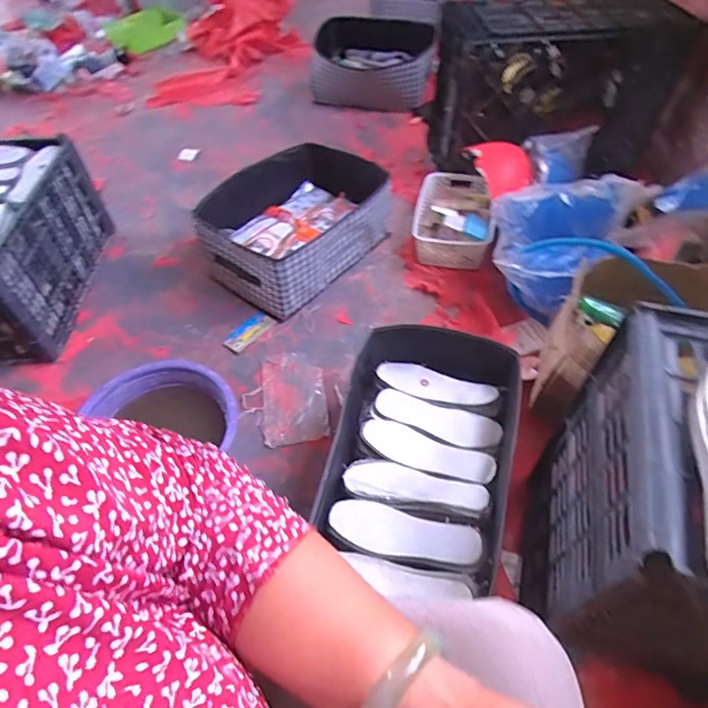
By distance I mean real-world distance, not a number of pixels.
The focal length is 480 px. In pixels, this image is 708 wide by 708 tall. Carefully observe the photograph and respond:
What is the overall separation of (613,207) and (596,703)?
2.639 feet

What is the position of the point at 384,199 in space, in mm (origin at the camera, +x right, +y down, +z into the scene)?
(75, -371, 1165)

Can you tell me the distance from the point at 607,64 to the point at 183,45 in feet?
5.59

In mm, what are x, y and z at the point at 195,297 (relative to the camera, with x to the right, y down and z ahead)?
(-412, -147, 1256)

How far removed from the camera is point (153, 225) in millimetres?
1455

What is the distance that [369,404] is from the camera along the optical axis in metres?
0.90

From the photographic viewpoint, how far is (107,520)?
0.21m

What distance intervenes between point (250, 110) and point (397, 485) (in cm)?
151.9

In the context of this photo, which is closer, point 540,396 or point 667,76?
point 540,396

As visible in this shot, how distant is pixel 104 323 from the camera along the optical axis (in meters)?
1.23

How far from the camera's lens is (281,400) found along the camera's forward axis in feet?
3.32

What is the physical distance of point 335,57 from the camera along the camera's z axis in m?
1.86

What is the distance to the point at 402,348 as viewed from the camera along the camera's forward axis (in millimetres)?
917

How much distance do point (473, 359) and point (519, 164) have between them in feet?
2.03

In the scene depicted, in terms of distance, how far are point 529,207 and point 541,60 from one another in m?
0.72

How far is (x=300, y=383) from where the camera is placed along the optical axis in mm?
1035

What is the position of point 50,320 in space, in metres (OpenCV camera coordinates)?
(-0.737, -0.081, 1.177)

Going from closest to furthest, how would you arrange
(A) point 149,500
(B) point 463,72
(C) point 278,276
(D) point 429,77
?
(A) point 149,500 → (C) point 278,276 → (B) point 463,72 → (D) point 429,77

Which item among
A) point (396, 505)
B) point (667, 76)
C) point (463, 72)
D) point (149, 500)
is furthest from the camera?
point (667, 76)

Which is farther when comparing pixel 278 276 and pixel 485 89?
pixel 485 89

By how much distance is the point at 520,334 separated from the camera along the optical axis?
1109 millimetres

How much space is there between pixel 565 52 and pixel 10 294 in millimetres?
1678

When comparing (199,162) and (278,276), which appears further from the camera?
(199,162)
